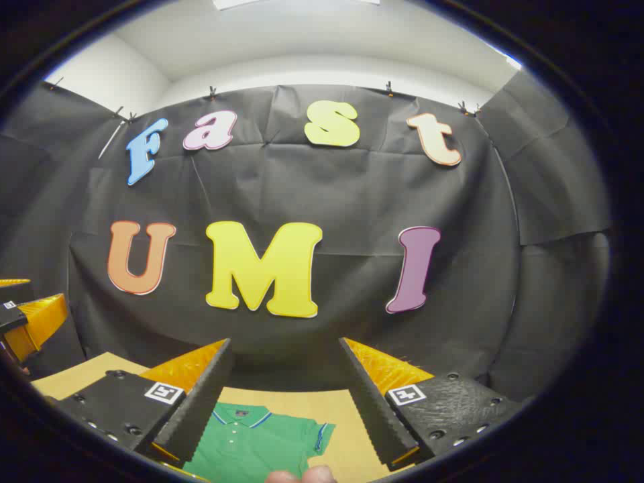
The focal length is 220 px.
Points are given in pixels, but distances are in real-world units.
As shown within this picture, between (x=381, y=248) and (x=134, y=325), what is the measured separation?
913 millimetres

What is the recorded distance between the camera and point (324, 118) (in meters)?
0.749

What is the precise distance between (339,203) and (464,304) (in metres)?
0.611

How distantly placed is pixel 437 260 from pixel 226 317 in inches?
27.77

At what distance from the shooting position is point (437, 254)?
64.6 centimetres

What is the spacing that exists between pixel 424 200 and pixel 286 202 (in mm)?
482

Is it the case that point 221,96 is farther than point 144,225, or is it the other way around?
point 221,96

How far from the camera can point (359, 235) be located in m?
0.646

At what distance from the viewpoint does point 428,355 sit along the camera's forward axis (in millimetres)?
605

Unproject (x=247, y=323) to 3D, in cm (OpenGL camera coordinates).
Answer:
(-21.7, -28.1, -57.9)

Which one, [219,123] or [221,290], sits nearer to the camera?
[221,290]

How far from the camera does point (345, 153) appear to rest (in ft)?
2.359

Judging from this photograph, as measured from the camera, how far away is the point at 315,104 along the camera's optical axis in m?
0.763

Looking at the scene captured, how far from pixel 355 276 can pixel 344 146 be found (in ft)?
1.715

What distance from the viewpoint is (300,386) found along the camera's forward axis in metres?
0.583

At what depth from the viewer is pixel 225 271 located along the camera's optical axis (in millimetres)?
589

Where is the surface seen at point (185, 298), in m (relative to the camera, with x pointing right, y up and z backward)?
(-0.423, -0.204, -0.555)

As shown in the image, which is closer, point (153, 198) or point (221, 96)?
point (153, 198)

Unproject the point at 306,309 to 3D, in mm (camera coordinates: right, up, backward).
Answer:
(-41, -225, -598)

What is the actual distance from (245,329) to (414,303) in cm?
54.2

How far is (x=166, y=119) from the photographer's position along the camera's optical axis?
75.8cm
